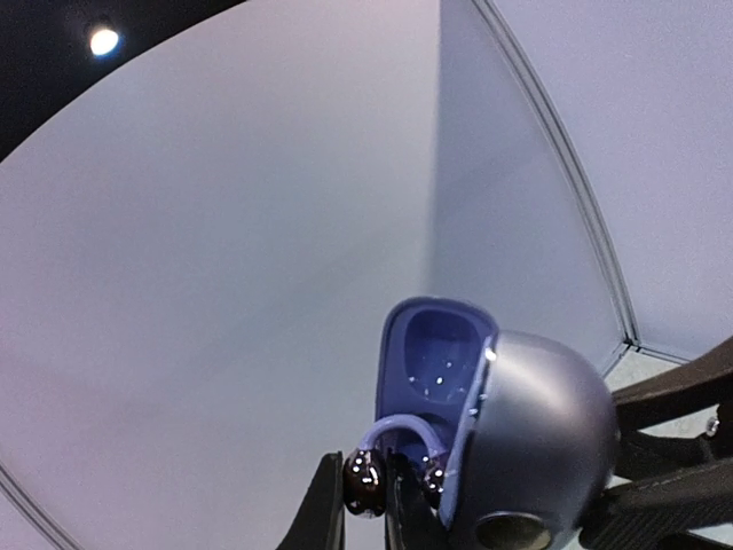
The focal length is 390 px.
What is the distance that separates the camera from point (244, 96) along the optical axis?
50.8 cm

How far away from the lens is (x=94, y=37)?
4.866 ft

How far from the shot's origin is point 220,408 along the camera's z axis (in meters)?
0.527

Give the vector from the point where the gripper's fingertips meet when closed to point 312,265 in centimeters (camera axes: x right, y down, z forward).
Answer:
(-7.4, -5.9, 46.1)

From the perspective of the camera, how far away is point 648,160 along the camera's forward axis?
515 millimetres

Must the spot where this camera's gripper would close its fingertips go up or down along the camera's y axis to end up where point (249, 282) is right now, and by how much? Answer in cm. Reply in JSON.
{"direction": "up", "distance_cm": 3.5}

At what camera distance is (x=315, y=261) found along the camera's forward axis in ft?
1.820

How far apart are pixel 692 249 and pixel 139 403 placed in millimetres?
936

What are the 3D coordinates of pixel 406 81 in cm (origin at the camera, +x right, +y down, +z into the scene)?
(6.8, -30.2, 57.7)

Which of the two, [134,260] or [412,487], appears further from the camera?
[134,260]

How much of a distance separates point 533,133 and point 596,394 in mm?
714

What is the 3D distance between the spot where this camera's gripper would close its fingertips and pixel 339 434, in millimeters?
531

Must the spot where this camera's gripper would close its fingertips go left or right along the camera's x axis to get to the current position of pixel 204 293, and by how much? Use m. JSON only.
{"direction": "left", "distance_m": 0.222}

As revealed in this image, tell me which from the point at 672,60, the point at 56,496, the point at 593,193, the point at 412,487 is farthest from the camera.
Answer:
the point at 593,193

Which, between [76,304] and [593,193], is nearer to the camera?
[76,304]

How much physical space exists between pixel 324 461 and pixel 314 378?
497mm

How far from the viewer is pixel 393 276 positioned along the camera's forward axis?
589 millimetres

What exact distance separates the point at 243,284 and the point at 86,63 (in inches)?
87.15

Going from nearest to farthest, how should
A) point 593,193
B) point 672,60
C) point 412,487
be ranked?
point 412,487 → point 672,60 → point 593,193

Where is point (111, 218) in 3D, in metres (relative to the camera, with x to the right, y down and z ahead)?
(-0.353, -0.072, 0.467)

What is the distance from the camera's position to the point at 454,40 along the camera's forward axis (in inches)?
23.54

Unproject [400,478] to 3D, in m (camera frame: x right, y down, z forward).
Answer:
(0.008, 0.046, 0.078)

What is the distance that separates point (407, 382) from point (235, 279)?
46.8cm

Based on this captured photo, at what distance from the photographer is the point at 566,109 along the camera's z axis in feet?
2.024

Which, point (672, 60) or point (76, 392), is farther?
point (76, 392)

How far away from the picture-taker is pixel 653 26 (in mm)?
367

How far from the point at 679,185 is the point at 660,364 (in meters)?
0.367
